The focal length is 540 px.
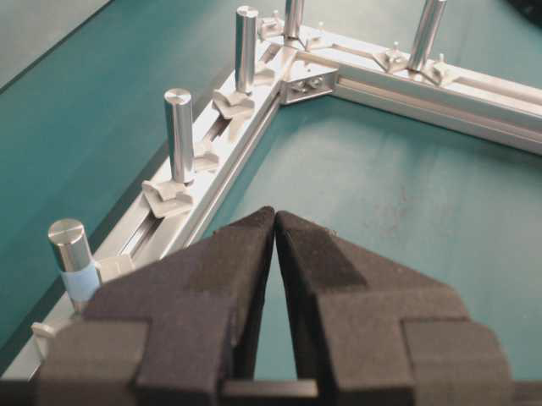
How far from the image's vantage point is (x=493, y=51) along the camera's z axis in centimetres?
43.5

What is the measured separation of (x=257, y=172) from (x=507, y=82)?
0.579 feet

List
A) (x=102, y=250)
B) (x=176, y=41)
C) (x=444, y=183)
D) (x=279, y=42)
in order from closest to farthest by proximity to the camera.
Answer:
(x=102, y=250) < (x=444, y=183) < (x=279, y=42) < (x=176, y=41)

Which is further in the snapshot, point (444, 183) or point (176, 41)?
point (176, 41)

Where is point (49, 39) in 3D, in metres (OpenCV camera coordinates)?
(-0.156, -0.118, 0.396)

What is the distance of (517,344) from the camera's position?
0.257 metres

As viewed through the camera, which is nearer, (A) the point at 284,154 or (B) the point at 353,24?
(A) the point at 284,154

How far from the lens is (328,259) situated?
9.4cm

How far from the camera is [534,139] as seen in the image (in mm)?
347

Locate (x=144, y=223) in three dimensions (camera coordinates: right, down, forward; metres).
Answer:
(-0.056, 0.012, 0.259)

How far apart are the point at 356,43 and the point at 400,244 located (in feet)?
0.507

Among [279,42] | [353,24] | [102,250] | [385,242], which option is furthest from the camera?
[353,24]

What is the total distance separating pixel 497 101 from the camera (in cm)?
34.1

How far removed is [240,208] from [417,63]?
0.503 ft

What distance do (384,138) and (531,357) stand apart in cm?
15.9

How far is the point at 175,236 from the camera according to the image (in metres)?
0.251

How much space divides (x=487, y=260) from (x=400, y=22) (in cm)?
24.7

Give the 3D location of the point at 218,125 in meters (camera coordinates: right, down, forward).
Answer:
(-0.025, -0.043, 0.312)

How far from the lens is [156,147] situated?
1.091 feet

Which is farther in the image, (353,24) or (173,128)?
(353,24)

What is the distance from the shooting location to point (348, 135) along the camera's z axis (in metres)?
0.351

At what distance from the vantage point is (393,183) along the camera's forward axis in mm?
325

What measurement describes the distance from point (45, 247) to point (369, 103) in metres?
0.227
